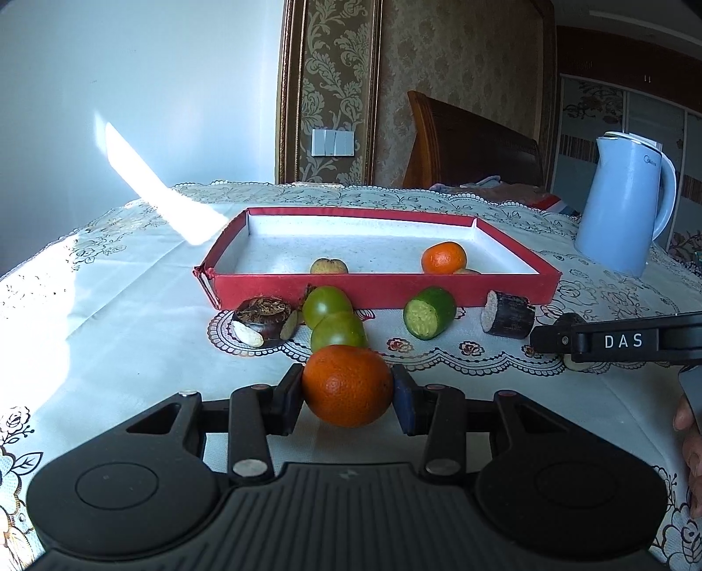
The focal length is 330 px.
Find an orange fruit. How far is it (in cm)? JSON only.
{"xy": [347, 383], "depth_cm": 12.6}
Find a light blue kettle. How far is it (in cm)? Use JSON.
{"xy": [622, 218], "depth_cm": 38.0}
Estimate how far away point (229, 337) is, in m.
0.213
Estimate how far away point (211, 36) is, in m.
0.658
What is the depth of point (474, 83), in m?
1.474
